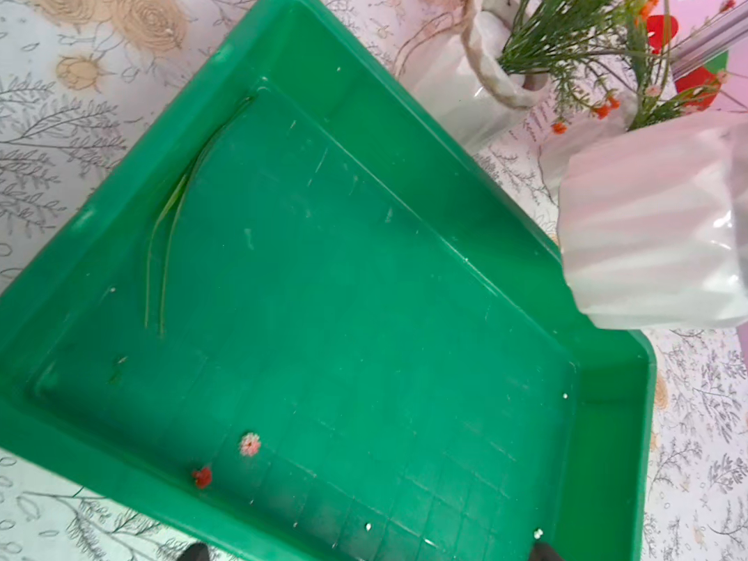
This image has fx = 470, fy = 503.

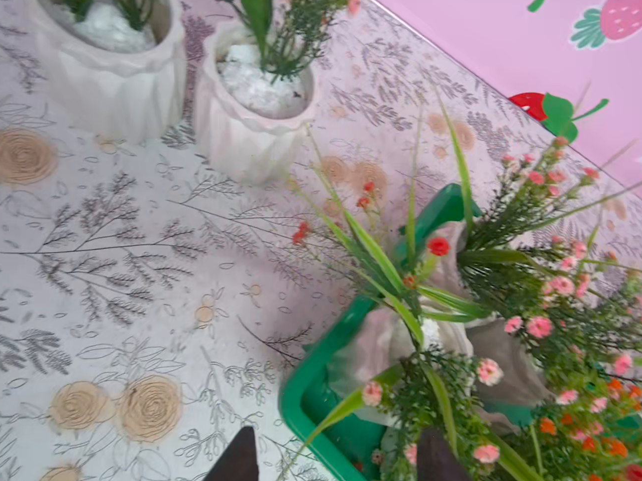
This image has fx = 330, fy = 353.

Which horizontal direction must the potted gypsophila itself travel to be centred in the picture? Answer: right
